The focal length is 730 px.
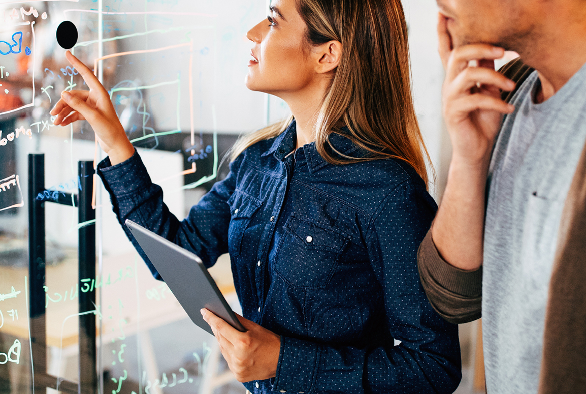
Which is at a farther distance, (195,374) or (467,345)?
(467,345)

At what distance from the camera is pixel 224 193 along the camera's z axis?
1.54 m

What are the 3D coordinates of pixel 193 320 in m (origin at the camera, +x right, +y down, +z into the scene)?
(-0.18, 0.22, 1.33)

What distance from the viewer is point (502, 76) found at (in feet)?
3.23

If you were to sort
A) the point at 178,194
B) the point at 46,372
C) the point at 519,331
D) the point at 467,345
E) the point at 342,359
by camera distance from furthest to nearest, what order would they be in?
the point at 467,345, the point at 178,194, the point at 46,372, the point at 342,359, the point at 519,331

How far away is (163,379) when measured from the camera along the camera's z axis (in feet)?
6.05

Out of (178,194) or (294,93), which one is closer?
(294,93)

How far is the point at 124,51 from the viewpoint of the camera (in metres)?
1.60

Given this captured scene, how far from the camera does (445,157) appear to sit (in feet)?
9.82

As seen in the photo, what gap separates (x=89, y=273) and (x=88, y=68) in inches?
17.8

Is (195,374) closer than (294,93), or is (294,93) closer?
(294,93)

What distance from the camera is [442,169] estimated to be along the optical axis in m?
3.01

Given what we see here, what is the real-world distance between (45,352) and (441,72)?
6.26 feet

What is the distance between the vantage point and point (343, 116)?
136 cm

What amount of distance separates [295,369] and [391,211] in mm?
311

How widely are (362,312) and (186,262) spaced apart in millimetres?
399

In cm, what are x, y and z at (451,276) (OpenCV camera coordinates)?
(25, 12, 116)

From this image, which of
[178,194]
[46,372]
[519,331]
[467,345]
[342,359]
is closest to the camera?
[519,331]

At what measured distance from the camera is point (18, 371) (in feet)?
4.74

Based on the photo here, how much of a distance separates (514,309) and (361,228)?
33cm

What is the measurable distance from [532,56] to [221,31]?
1036 mm

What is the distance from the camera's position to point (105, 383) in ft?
5.52

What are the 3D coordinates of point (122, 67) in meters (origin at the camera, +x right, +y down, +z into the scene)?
(-0.37, -0.28, 1.61)
